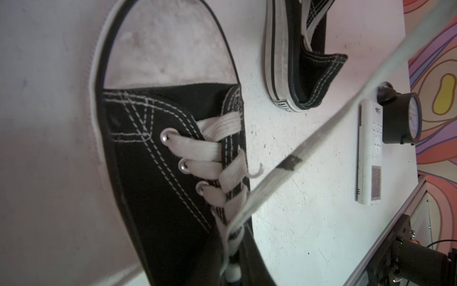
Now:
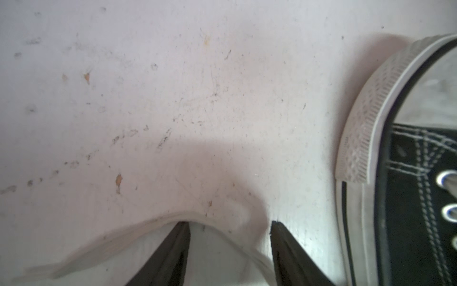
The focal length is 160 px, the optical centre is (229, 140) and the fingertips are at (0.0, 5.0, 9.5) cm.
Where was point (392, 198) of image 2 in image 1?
[124, 171]
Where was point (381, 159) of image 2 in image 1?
[104, 132]
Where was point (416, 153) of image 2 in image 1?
[130, 119]
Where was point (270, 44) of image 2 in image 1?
out of view
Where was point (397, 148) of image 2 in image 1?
[111, 118]
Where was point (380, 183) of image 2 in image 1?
[111, 159]
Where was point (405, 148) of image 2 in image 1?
[117, 116]
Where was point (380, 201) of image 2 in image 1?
[116, 178]
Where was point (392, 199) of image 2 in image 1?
[125, 172]
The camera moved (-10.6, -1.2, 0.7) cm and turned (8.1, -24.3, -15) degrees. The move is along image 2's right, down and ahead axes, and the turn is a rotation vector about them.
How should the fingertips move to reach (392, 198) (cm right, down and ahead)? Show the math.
Match in image 1: (124, 171)
Lens distortion: small
With the camera's turn undone = (124, 171) rotated by (-8.1, 24.3, 15) degrees = (196, 172)
Parallax in x = 196 - 392 = -196 px
Pixels from centre = 196 - 229 = -33 px
Depth = (focal length * move right - pixels from centre * move ahead) / parallax = (160 * (-10.6) - (-33) * 0.7) / (-196) = (-1696 - (-23.1)) / (-196) = -1672.9 / (-196) = 8.5 cm
Right of the camera ≈ 8.7 cm
Down from the camera ≈ 2.9 cm
Offset = (right, down, depth) - fingertips = (8.7, 2.9, 8.5) - (0.0, 5.0, 9.5) = (8.7, -2.1, -1.0) cm
Would closing now pinch that exact spot? no
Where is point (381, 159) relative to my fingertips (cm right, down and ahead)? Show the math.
Match in image 1: (104, 132)
Lens distortion: small
With the camera's turn undone = (104, 132) rotated by (-8.1, 24.3, 15) degrees = (192, 136)
Parallax in x = 192 - 381 = -189 px
Pixels from centre = 192 - 229 = -37 px
Depth = (focal length * move right - pixels from centre * move ahead) / parallax = (160 * (-10.6) - (-37) * 0.7) / (-189) = (-1696 - (-25.9)) / (-189) = -1670.1 / (-189) = 8.8 cm
Right of the camera = (x - centre x) * depth / focal length = (381 - 229) * 8.8 / 160 = 8.4 cm
Down from the camera = (y - centre y) * depth / focal length = (159 - 140) * 8.8 / 160 = 1.0 cm
Offset = (right, down, depth) - fingertips = (8.4, 1.0, 8.8) - (0.0, 5.0, 9.5) = (8.4, -4.0, -0.7) cm
Would closing now pinch that exact spot? no
